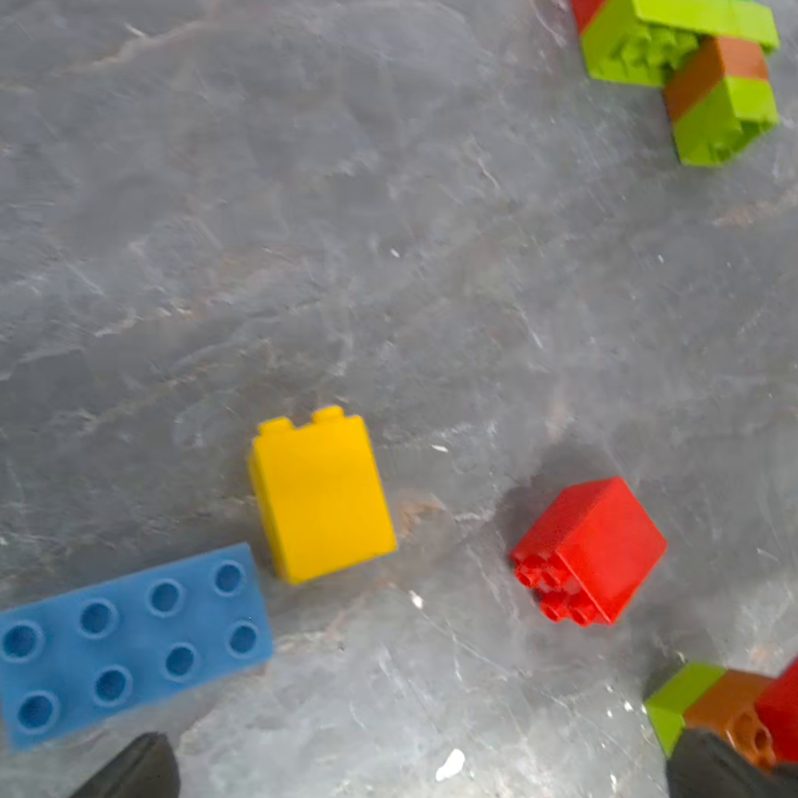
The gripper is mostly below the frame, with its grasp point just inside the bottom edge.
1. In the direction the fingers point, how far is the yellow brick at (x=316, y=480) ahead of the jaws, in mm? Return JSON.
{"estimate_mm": 72}
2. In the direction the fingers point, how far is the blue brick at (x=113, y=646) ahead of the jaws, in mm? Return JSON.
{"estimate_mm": 42}
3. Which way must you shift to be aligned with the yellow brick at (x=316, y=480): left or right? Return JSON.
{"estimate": "left"}
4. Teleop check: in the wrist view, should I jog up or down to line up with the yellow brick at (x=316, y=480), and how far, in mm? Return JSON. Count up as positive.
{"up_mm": 18}
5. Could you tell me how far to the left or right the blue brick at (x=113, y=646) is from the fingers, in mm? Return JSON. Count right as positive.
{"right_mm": -79}
